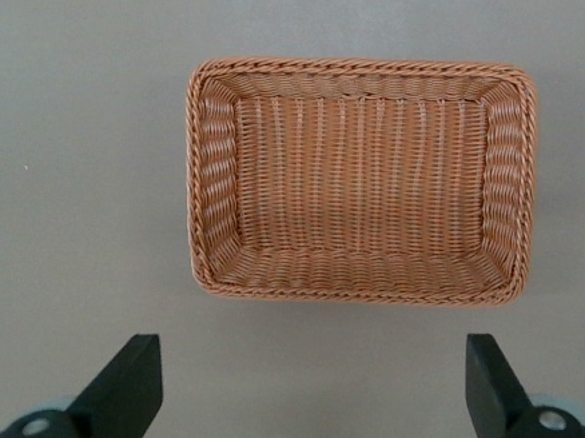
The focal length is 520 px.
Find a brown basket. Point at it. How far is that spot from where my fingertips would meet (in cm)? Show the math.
Where the fingertips would meet: pixel (314, 345), depth ≈ 16.4 cm
Brown basket: pixel (371, 180), depth ≈ 57.4 cm
Ahead = object depth - fingertip depth = 57.4 - 16.4 = 41.0 cm
Right of the fingertips ≈ 3.7 cm
Down from the fingertips ≈ -2.8 cm
Distance = √(ahead² + right² + down²) = √(41.0² + 3.7² + (-2.8)²) = 41.3 cm
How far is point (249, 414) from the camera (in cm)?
61.1
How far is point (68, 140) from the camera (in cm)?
57.9
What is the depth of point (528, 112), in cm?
49.6
